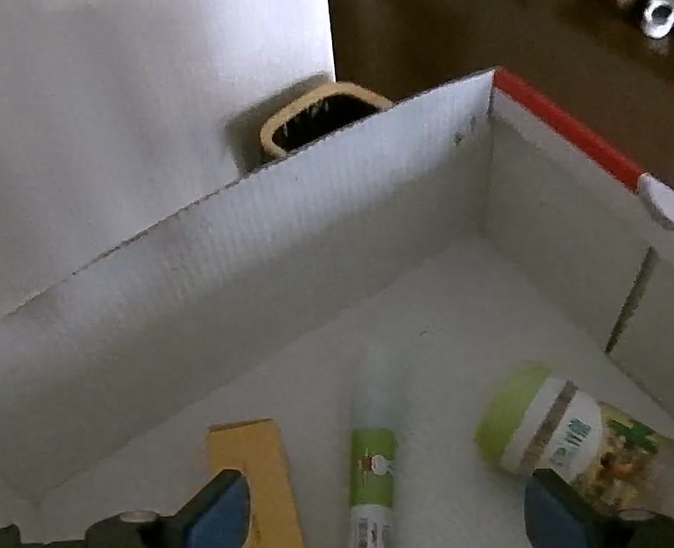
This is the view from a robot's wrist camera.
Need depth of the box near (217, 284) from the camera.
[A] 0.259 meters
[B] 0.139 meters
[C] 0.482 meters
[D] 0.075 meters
A

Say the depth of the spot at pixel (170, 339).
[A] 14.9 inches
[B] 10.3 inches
B

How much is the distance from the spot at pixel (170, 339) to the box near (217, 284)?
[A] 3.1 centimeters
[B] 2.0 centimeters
A

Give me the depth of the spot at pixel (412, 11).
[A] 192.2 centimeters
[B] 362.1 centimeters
A

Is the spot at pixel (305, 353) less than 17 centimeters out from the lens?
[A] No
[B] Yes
A

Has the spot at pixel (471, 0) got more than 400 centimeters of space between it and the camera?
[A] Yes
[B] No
B

